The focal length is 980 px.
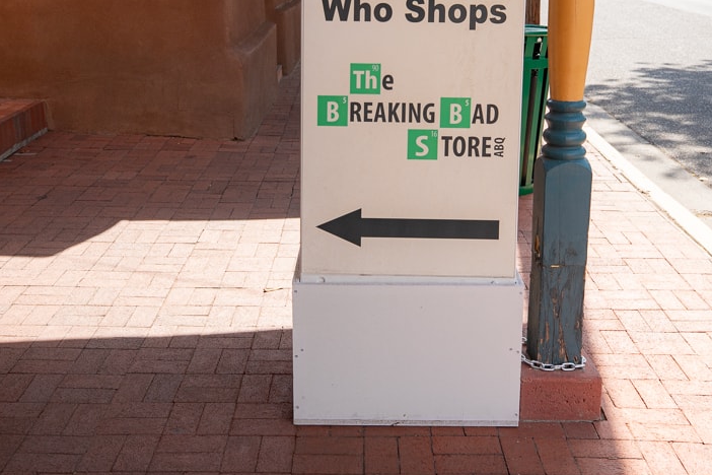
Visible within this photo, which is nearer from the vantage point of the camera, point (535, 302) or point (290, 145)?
point (535, 302)

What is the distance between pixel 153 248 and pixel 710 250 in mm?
3122

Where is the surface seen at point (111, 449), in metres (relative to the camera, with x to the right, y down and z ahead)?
(-0.84, 0.72, 3.44)

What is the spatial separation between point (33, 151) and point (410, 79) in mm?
5066

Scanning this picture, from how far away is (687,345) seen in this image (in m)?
4.35

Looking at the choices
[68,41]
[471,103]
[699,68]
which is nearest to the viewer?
[471,103]

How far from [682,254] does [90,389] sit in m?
3.33

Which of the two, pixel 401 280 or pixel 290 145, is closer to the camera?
pixel 401 280

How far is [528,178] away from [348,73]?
3485 millimetres

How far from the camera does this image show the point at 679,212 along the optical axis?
20.4ft

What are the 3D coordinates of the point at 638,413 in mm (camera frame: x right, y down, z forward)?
(1063, 656, 3754)

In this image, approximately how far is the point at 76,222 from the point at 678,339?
350 cm

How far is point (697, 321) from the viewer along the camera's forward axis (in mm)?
4610

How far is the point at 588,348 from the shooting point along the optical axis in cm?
428

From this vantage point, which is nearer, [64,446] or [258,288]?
[64,446]

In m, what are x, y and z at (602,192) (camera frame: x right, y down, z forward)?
(1.71, -0.32, 6.77)

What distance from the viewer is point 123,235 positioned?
18.7ft

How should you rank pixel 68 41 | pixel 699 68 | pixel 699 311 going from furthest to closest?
pixel 699 68 → pixel 68 41 → pixel 699 311

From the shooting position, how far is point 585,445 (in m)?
3.52

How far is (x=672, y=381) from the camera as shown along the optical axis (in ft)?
13.2

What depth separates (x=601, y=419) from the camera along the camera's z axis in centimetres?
370

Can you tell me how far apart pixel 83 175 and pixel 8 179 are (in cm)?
51

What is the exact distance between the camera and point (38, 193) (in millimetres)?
6499
